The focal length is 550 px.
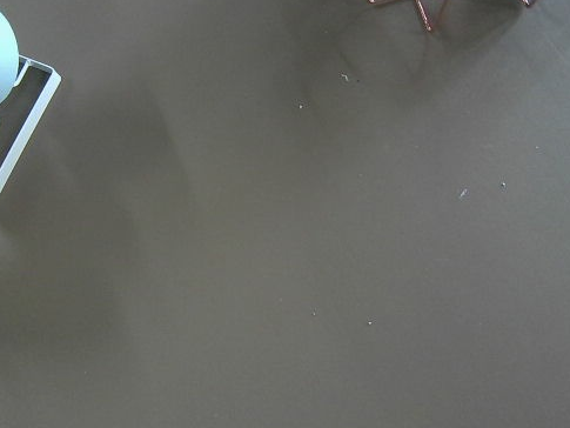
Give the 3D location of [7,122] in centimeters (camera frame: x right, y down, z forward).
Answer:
(-23.5, -7.7, 45.9)

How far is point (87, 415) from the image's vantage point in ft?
1.33

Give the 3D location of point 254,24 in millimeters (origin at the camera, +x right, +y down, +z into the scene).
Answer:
(-27, -167, 475)

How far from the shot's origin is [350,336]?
412mm

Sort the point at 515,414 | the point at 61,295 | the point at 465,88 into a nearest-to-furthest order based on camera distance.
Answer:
1. the point at 515,414
2. the point at 61,295
3. the point at 465,88

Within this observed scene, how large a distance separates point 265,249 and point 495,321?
18.1 cm

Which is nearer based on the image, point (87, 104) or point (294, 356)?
point (294, 356)

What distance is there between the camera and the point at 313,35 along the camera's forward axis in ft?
1.54

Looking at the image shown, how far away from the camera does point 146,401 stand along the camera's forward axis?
40.6 cm

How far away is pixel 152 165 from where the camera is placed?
0.45m

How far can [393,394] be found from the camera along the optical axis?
15.80 inches

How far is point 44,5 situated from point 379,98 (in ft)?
1.02

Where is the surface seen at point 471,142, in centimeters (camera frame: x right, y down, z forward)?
(15.2, -5.8, 44.3)

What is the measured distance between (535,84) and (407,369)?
25.7 centimetres

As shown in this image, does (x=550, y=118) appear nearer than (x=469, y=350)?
No

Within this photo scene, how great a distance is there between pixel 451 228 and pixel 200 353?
21.5 centimetres

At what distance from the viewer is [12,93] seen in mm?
465

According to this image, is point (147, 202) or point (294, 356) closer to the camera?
point (294, 356)

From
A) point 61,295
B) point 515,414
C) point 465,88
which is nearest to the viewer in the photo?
point 515,414

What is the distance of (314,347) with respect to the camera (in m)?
0.41

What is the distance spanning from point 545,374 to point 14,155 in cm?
44.8

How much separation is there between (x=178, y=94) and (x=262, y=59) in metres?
0.08

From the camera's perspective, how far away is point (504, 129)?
445mm
